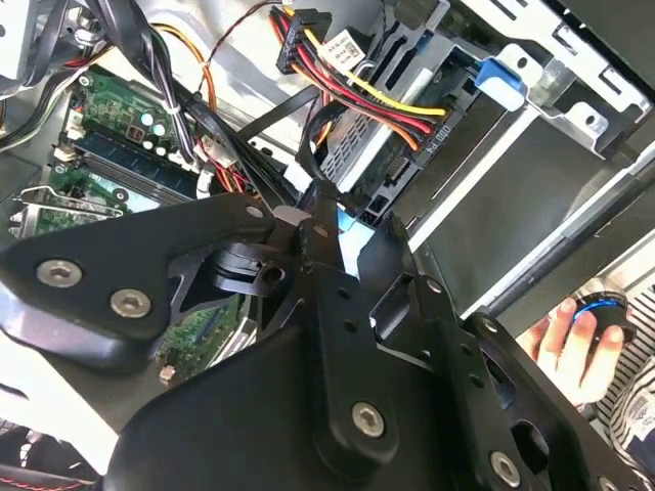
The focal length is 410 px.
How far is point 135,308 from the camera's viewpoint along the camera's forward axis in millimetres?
66

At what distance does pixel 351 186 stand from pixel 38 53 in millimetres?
159

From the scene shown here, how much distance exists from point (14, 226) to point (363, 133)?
26.8cm

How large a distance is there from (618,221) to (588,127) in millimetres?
37

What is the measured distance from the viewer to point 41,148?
0.294 metres

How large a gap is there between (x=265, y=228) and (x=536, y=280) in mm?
121

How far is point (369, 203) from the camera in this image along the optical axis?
0.540 ft

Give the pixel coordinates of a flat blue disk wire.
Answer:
[348, 233]

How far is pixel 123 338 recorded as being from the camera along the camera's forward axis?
6.2cm

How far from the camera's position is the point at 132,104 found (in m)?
0.270

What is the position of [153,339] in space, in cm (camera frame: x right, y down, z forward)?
(-2.8, 1.5, 6.5)

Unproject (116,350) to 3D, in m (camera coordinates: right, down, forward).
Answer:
(-0.032, 0.017, 0.062)

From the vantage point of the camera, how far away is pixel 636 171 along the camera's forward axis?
0.145m

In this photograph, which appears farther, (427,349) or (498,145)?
(498,145)

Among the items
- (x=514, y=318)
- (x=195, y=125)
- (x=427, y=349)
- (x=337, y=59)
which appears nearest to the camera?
(x=427, y=349)

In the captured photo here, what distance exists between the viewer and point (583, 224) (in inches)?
6.18

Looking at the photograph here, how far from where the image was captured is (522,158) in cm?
22.3
